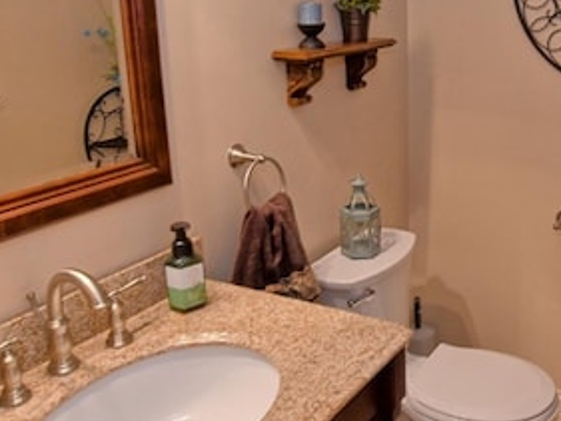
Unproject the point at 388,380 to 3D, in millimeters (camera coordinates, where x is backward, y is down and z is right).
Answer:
(-1356, 325, 212)

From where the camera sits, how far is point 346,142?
2156 mm

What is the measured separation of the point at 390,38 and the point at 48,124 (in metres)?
1.27

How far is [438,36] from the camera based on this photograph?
92.7 inches

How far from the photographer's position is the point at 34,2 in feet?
4.27

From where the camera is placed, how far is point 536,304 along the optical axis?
2426 mm

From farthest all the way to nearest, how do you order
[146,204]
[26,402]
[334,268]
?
[334,268]
[146,204]
[26,402]

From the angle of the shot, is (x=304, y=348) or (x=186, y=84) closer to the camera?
(x=304, y=348)

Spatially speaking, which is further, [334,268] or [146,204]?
[334,268]

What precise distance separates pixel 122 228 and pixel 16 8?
467 millimetres

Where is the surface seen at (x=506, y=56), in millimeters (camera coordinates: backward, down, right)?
(-2226, -521, 764)

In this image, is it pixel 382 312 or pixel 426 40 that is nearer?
pixel 382 312

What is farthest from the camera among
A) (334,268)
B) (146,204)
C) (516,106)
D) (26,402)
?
(516,106)

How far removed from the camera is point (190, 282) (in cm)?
150

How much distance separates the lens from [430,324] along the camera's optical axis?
2733 mm

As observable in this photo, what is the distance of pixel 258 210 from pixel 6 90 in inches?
24.2

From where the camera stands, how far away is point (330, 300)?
1873 millimetres

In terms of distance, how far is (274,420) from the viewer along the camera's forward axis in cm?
114

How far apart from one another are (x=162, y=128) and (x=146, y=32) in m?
0.20

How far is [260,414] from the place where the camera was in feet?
4.28

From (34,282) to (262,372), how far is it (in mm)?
438

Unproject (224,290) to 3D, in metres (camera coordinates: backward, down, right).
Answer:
(-1.60, 0.17, -0.11)

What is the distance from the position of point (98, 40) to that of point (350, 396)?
32.4 inches
